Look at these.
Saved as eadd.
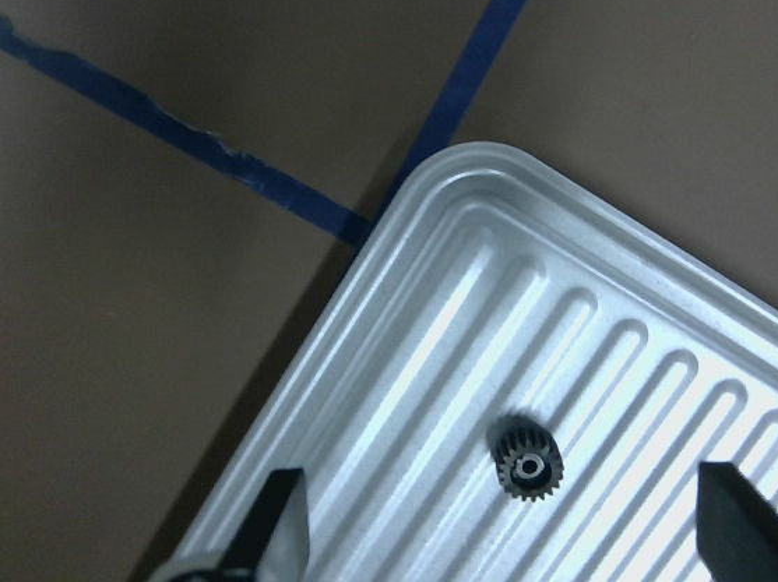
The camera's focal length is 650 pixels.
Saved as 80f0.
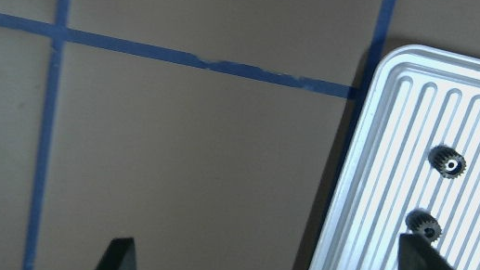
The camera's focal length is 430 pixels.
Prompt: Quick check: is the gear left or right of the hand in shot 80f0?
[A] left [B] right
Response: B

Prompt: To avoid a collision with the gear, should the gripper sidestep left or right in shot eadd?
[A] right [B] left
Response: B

